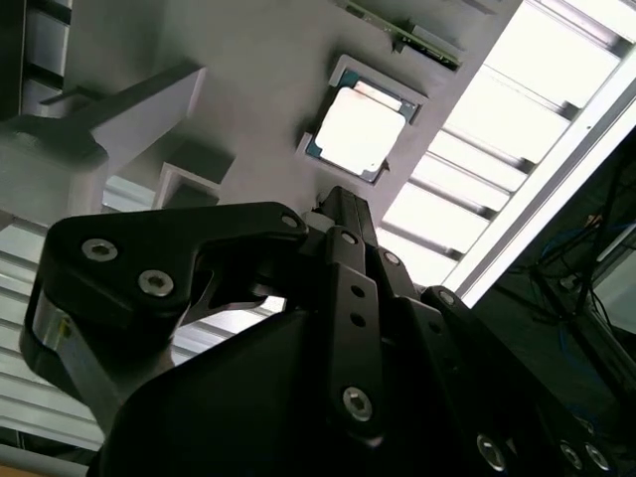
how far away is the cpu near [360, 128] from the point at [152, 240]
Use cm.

About 16.9 centimetres.

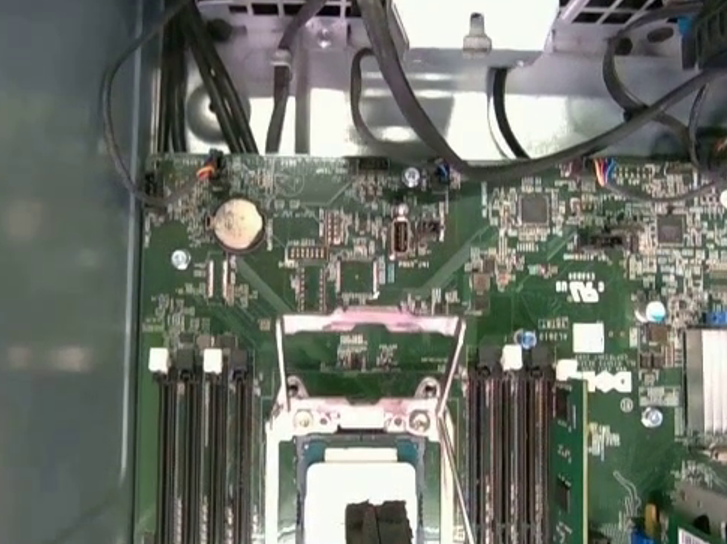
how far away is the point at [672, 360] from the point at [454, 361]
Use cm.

About 9.2 centimetres.

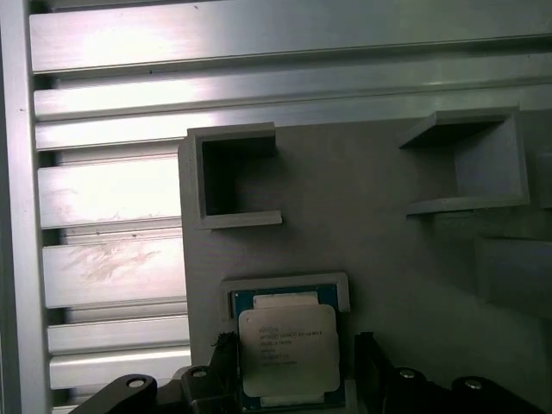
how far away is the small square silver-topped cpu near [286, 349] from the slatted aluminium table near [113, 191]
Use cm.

About 11.4 centimetres.

